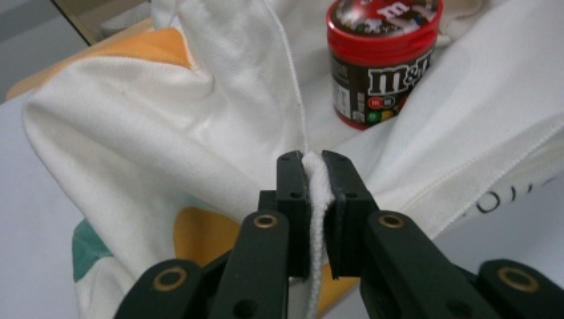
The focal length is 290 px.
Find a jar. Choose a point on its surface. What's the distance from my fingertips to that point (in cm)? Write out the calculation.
Where the fingertips would meet: pixel (308, 175), depth ≈ 11.2 cm
Jar: pixel (379, 60), depth ≈ 15.7 cm
Ahead = object depth − fingertip depth = 15.7 − 11.2 = 4.5 cm
Right of the fingertips ≈ 4.3 cm
Down from the fingertips ≈ -6.1 cm
Total distance = √(ahead² + right² + down²) = √(4.5² + 4.3² + (-6.1)²) = 8.7 cm
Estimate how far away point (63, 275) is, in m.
0.190
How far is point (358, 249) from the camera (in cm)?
7.9
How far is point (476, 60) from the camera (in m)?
0.153
